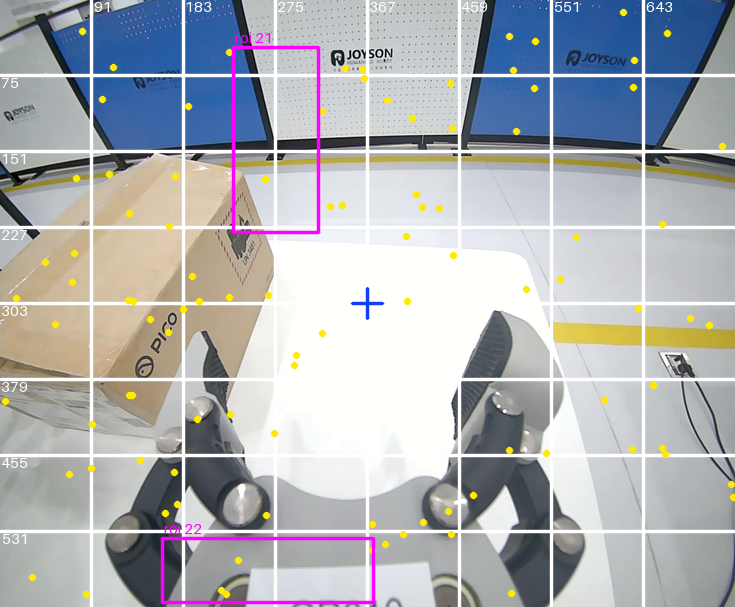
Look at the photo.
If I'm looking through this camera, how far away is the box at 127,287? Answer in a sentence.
The box at 127,287 has a depth from the camera of 0.24 m.
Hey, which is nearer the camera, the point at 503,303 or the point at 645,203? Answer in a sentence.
In the depth comparison of the point at 503,303 and the point at 645,203, the closer one is the point at 503,303.
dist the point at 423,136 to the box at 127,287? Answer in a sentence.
Measured point to point, the point at 423,136 and the box at 127,287 are 2.38 m apart.
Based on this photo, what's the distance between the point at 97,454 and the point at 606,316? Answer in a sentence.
distance from the point at 97,454 to the point at 606,316 is roughly 1.64 m
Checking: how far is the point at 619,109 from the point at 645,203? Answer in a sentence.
A straight line from the point at 619,109 to the point at 645,203 would be 0.75 m long.
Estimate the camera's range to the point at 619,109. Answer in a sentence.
The depth at the point at 619,109 is 1.73 m.
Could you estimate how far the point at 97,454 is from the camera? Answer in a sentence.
The camera sees the point at 97,454 at a depth of 0.32 m.
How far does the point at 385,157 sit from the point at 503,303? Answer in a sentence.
Taking depth into account, the point at 503,303 and the point at 385,157 are 2.06 m apart.
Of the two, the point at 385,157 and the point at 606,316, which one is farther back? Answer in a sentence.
Comparing the point at 385,157 with the point at 606,316, the object at greater depth is the point at 385,157.
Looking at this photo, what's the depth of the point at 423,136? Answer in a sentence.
In this image, the depth of the point at 423,136 is roughly 2.08 m.
